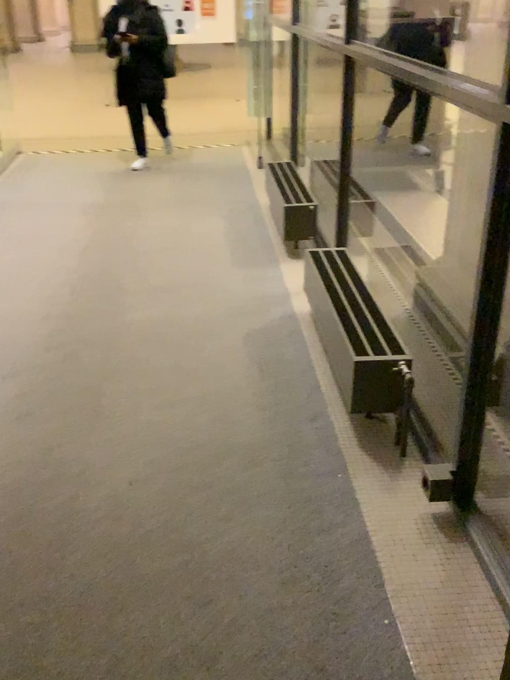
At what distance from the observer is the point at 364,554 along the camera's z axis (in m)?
2.02

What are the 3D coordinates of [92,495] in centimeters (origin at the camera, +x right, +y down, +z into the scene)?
(-51, 49, 227)

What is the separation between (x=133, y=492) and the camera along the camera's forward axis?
7.50ft

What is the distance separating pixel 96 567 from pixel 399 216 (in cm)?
332

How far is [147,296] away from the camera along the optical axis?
3.79 meters

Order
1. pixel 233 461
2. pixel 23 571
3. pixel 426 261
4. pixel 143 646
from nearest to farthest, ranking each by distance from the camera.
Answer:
pixel 143 646, pixel 23 571, pixel 233 461, pixel 426 261

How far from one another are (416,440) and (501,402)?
0.37 m

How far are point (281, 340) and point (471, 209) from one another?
3.15ft

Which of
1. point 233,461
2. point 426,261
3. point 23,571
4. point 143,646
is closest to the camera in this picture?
point 143,646

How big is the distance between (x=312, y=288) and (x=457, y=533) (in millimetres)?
1254

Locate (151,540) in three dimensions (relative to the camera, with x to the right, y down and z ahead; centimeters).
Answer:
(-30, 58, 208)

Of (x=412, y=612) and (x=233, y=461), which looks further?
(x=233, y=461)

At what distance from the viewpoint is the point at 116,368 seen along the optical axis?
3.07m

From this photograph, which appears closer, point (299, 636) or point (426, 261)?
point (299, 636)

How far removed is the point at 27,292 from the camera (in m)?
3.87

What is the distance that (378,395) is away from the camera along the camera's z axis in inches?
98.6

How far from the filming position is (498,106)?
1756 millimetres

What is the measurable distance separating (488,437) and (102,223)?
131 inches

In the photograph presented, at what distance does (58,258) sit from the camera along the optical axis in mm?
4343

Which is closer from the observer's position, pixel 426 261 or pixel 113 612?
pixel 113 612

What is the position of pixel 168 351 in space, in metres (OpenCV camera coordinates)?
(-0.38, 0.05, 3.21)

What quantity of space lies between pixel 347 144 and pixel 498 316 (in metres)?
2.00

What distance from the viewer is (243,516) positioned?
2.18 meters
